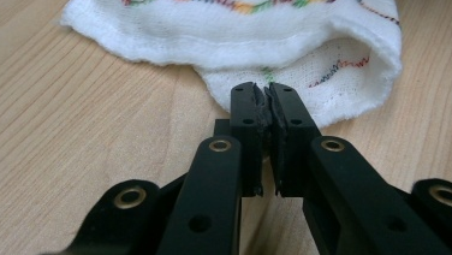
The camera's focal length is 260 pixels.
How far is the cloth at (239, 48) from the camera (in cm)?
11.5
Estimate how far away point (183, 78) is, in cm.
12.3
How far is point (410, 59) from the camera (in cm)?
12.9
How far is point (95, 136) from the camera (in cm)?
11.0
